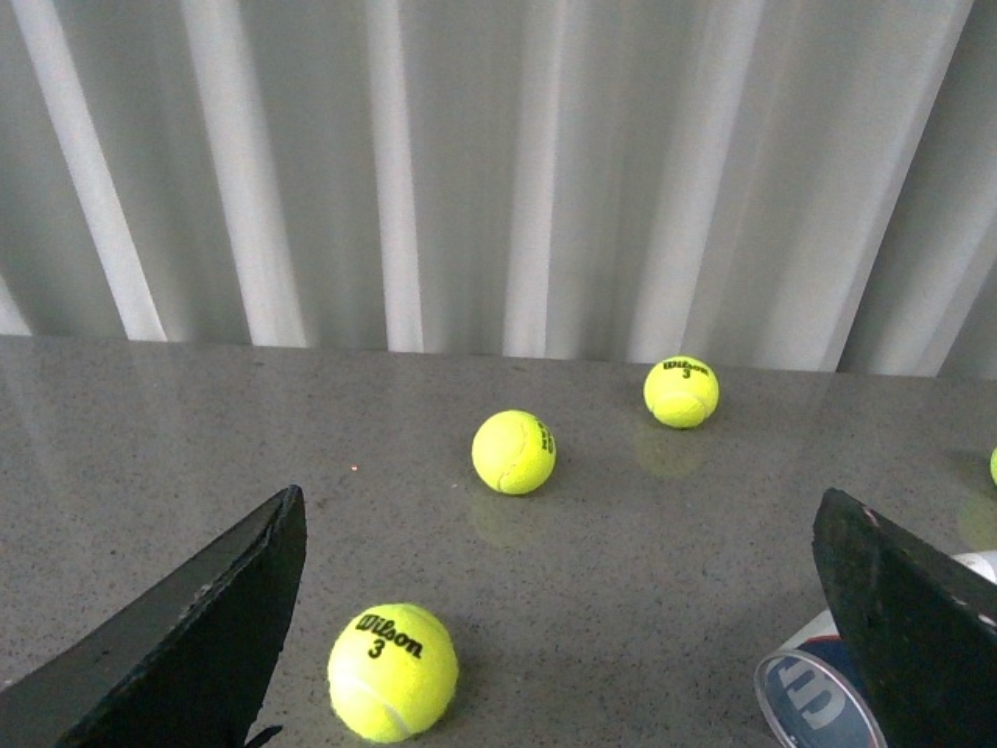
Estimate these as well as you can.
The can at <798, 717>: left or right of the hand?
Right
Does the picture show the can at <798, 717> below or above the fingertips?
Below
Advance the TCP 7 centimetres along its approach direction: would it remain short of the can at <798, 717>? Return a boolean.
True
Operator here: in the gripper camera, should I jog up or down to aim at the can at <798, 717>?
Down
